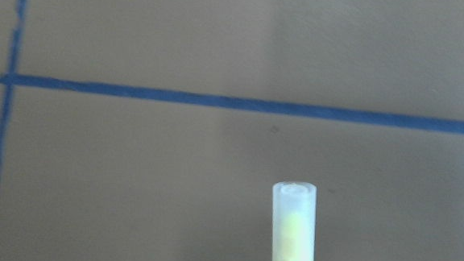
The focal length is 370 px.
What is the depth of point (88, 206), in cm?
31.4
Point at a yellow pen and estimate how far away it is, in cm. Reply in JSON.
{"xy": [294, 199], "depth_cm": 12.9}
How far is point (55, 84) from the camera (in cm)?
32.9
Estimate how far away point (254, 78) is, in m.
0.305
